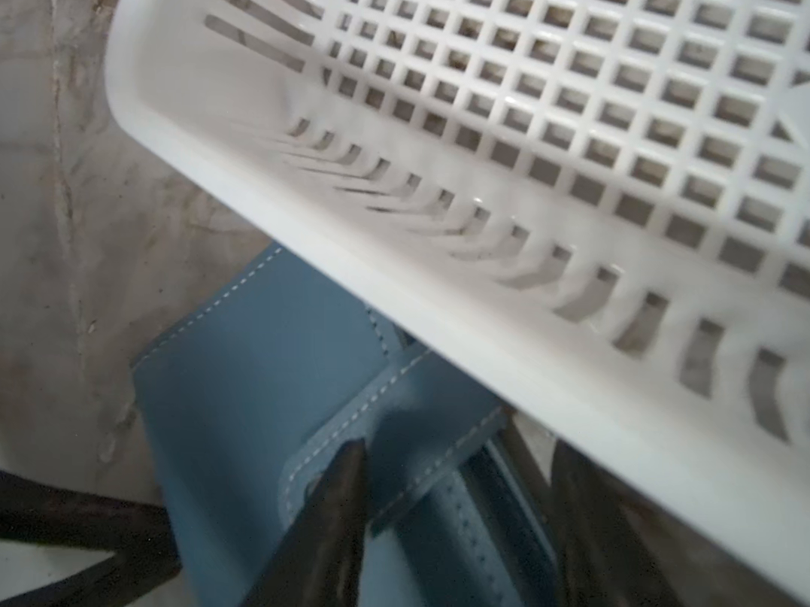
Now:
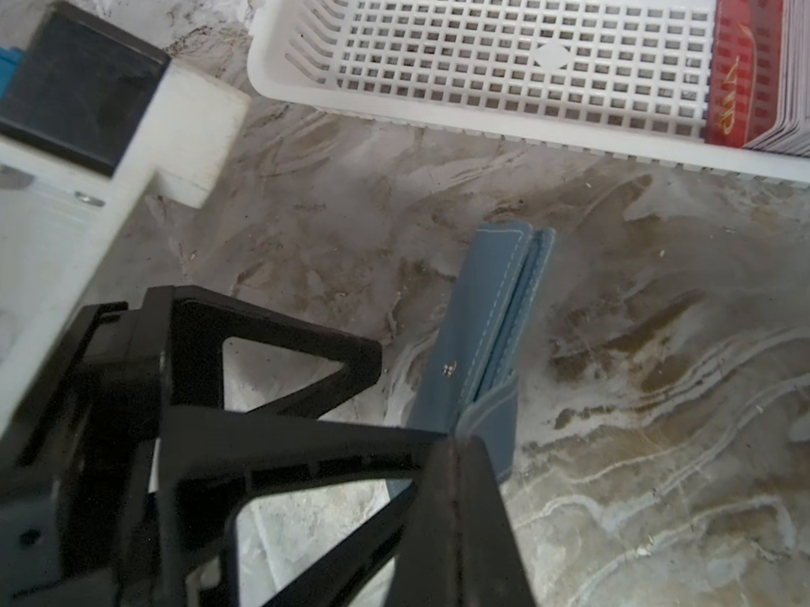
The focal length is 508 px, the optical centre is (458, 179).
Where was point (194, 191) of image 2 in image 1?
moved
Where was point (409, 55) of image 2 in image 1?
[456, 41]
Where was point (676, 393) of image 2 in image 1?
out of view
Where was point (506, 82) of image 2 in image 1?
[678, 163]
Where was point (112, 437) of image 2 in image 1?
moved
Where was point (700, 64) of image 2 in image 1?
out of view
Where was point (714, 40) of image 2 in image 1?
out of view
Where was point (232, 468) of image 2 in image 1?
moved
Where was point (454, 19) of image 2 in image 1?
out of view
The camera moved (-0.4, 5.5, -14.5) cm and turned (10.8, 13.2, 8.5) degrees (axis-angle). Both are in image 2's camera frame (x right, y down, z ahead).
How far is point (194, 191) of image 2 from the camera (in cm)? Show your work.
Match in image 1: it moved, so can't triangulate
Estimated depth ≈ 11.0 cm
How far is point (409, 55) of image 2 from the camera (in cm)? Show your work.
Match in image 1: (456, 41)
Lens distortion: small, but non-square pixels can throw off triangulation
Estimated depth ≈ 26.2 cm
